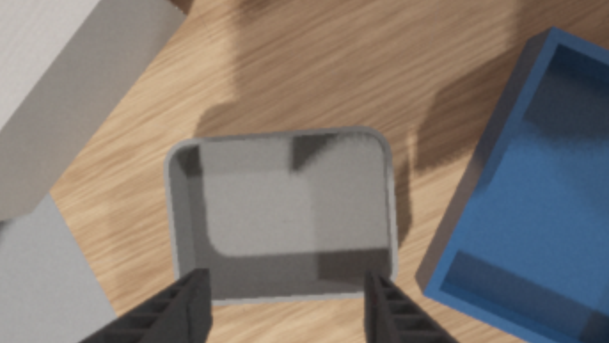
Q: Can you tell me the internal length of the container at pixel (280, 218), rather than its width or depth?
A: about 7.9 cm
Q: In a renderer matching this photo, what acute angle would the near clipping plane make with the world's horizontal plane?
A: about 6°
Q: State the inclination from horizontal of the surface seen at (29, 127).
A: about 90°
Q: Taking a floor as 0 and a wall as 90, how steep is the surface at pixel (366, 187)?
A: about 0°
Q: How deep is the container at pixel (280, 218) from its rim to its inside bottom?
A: about 2.1 cm
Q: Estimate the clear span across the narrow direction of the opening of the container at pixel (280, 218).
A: about 5.8 cm
